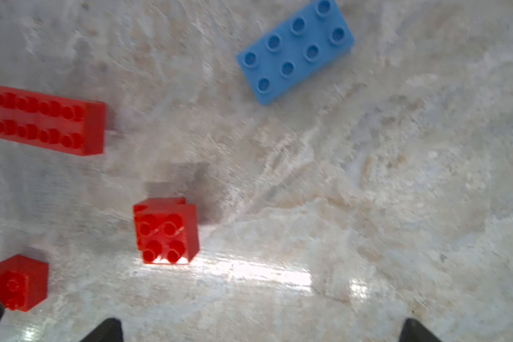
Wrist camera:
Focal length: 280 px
From the image, the width of the longer blue plastic brick located at <312, 37> is estimated at 33 millimetres.
The span of the longer blue plastic brick located at <312, 37> along its longest direction is 64 millimetres.
The z-distance from the camera to the square red lego brick located at <167, 238> is 175 millimetres.
The depth at the longer blue plastic brick located at <312, 37> is 163 millimetres.
Seen from the camera, the longer red block located at <47, 121> lies at a depth of 177 millimetres.
